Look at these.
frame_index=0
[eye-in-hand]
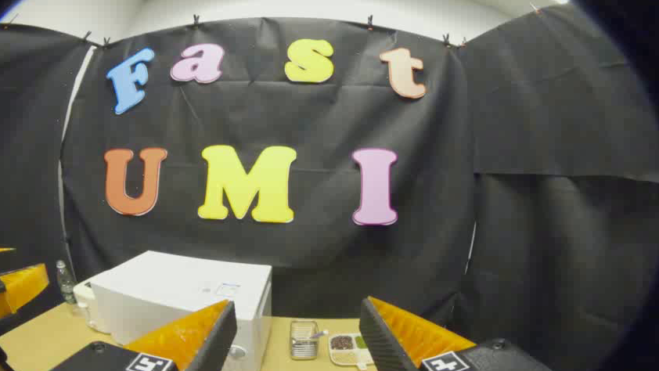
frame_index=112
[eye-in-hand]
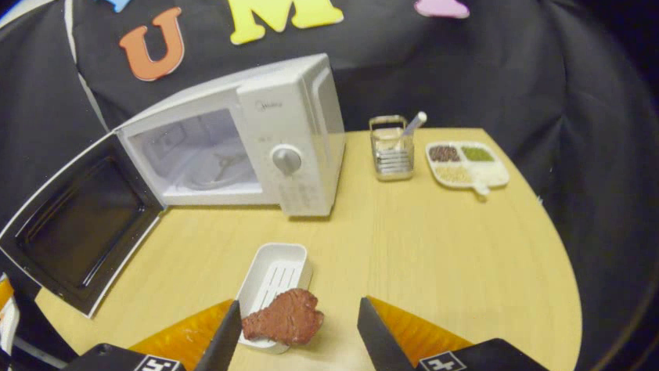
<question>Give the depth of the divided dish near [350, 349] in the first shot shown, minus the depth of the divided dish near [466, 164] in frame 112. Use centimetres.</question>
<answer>9.8 centimeters</answer>
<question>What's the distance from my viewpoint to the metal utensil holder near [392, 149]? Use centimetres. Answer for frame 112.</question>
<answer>~50.4 centimeters</answer>
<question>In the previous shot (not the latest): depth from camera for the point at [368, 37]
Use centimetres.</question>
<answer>~92.9 centimeters</answer>
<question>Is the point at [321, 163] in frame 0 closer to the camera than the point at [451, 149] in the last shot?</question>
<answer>no</answer>
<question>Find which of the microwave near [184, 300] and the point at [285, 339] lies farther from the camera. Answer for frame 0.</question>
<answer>the point at [285, 339]</answer>
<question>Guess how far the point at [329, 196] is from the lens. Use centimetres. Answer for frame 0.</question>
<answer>~89.4 centimeters</answer>
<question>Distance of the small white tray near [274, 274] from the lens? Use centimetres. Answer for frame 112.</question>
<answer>~32.1 centimeters</answer>
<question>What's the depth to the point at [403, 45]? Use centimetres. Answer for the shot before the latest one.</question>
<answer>~93.8 centimeters</answer>
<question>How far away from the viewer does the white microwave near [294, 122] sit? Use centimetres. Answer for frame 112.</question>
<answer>~30.4 centimeters</answer>
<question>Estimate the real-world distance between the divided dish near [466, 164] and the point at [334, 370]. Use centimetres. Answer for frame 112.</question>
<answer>~48.2 centimeters</answer>
